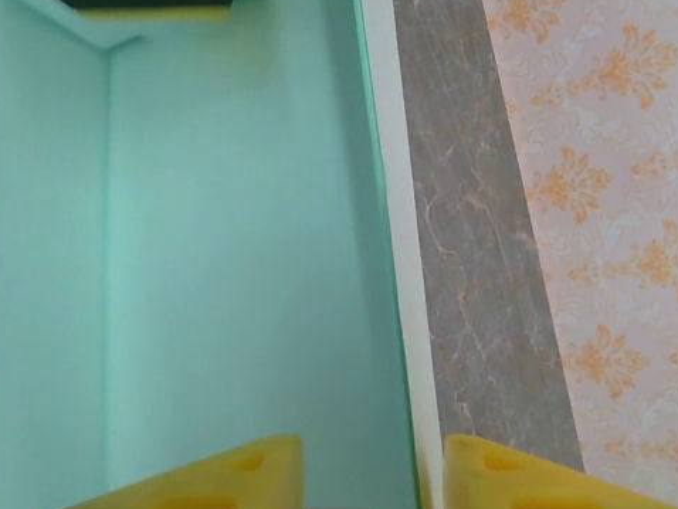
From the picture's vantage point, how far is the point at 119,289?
18.3 cm

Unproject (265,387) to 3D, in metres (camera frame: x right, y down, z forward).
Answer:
(-0.020, 0.036, 0.153)

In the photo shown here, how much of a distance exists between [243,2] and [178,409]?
0.401ft

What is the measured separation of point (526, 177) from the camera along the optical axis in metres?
0.444

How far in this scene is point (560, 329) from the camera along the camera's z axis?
0.446 meters

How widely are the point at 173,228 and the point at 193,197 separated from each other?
0.012 meters

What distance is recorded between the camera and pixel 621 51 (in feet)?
1.259

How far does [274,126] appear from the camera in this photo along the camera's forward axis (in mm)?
160

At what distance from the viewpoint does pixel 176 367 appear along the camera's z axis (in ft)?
0.552

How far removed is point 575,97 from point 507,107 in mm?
55

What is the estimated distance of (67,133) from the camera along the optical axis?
174 mm

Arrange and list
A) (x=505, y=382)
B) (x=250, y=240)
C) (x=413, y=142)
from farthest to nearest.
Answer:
(x=505, y=382) → (x=413, y=142) → (x=250, y=240)

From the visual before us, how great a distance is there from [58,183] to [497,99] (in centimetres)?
34.5

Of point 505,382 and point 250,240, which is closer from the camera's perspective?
point 250,240

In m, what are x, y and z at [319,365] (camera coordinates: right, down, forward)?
(-0.005, 0.029, 0.145)

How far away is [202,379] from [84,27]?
0.112m

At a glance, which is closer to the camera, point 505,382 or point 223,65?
point 223,65

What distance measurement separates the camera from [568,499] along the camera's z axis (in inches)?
2.73

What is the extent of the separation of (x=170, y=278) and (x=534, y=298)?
324 millimetres

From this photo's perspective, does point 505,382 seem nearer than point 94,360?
No

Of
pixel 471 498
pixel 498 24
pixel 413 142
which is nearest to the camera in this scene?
pixel 471 498

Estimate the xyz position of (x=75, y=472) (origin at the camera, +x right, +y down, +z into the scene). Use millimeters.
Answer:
(-79, 66, 171)

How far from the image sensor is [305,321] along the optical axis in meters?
0.150
